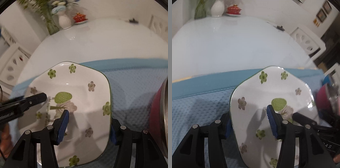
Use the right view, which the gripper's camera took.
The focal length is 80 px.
1. I need to know which is nearer the camera, the blue mat near <187, 110> or the white table near <226, 45>. Reply in plain English.
The blue mat, it seems.
2. What depth does the camera see the white square-ish plate near <271, 90> at, in inches? Reply in plain English.
About 6.3 inches from the camera.
3. the depth at pixel <290, 70>, in inches? Reply in plain English.
It's 8.6 inches away.
4. Estimate, in the real 3D scene, the distance from the white square-ish plate near <271, 90> to the white table near <226, 45>. [inches] Reply in plain English.
Estimated: 6.9 inches.
5. distance from camera to pixel <297, 52>, in inches? Reply in plain English.
Pixel <297, 52> sits about 14.3 inches away.
